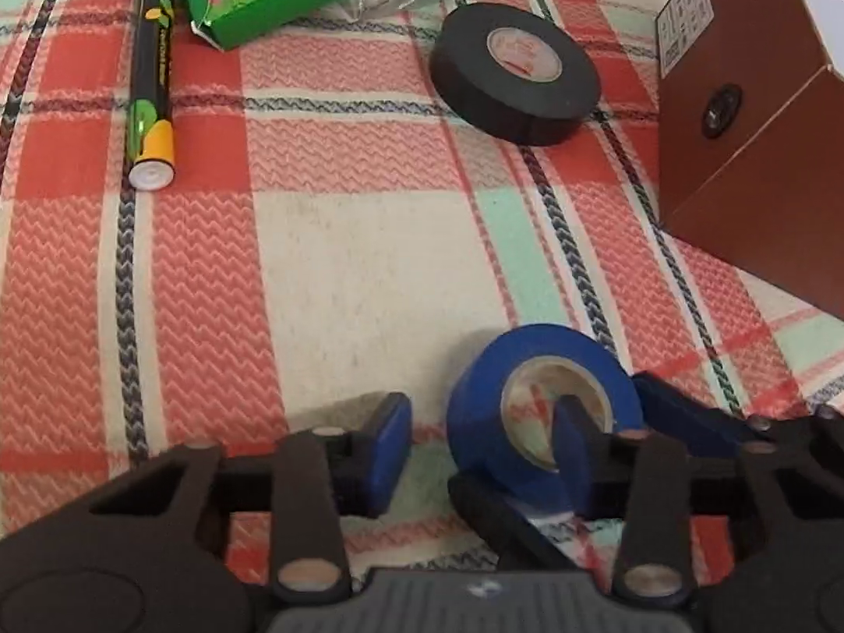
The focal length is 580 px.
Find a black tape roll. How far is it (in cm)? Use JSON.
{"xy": [503, 68], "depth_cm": 22.6}
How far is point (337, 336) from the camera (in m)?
0.160
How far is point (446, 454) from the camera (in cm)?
15.4
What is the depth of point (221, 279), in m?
0.153
